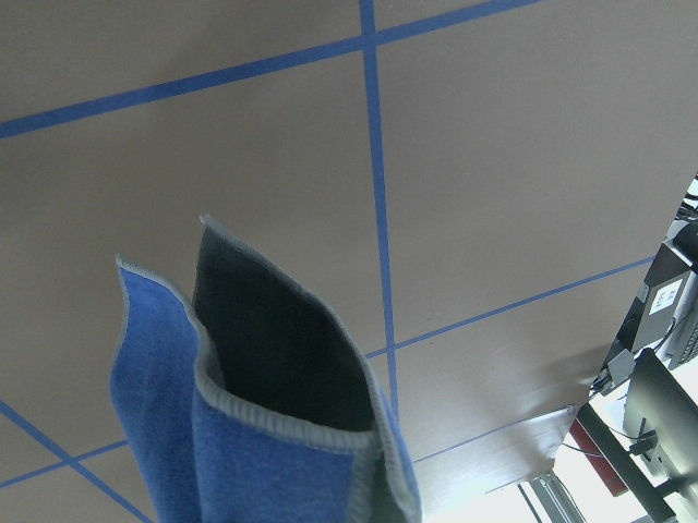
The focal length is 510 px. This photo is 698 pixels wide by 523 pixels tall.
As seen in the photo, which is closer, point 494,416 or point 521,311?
point 521,311

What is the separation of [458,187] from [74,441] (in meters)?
0.492

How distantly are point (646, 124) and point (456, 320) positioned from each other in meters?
0.303

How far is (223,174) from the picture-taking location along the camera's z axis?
1.280 feet

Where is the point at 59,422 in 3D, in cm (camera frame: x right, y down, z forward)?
(-30.1, 16.4, 52.4)

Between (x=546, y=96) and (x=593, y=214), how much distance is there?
0.202 m

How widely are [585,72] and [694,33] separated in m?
0.112

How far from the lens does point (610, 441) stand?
3.326ft

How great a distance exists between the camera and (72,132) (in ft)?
1.087

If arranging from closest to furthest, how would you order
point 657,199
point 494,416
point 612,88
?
point 612,88 < point 657,199 < point 494,416

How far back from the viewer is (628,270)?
710 mm

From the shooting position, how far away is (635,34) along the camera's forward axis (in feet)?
1.410

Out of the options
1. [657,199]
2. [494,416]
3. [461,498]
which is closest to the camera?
[657,199]

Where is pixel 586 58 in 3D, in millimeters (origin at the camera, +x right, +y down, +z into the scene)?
(201, -176, 430)

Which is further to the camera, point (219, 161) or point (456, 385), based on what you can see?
point (456, 385)

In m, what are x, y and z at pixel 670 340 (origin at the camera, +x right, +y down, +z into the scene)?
(0.767, 0.182, 1.210)

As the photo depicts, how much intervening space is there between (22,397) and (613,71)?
62.3 centimetres

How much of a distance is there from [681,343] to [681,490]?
41.3 centimetres

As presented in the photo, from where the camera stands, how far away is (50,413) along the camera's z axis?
0.511 metres

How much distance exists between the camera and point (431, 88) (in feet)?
1.313

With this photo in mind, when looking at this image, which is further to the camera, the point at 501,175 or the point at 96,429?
the point at 96,429

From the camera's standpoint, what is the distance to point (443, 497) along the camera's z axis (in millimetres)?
1142

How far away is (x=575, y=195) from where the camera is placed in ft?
1.816
